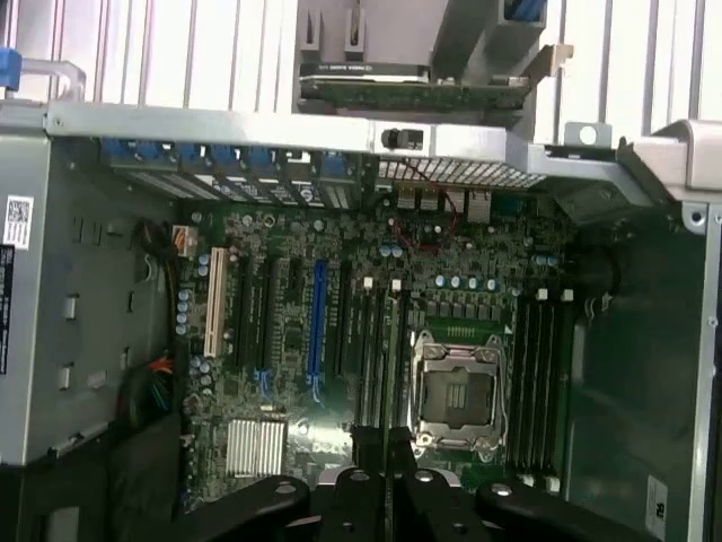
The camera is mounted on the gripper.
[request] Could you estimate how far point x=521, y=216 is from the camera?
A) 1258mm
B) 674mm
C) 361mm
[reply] C
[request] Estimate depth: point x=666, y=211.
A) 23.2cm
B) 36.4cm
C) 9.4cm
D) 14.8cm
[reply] A
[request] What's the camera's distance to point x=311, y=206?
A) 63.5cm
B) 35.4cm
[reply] B
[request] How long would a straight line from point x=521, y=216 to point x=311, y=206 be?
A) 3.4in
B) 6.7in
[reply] B
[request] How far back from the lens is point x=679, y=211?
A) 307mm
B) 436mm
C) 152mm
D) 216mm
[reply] D
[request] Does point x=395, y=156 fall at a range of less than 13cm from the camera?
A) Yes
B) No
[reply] B
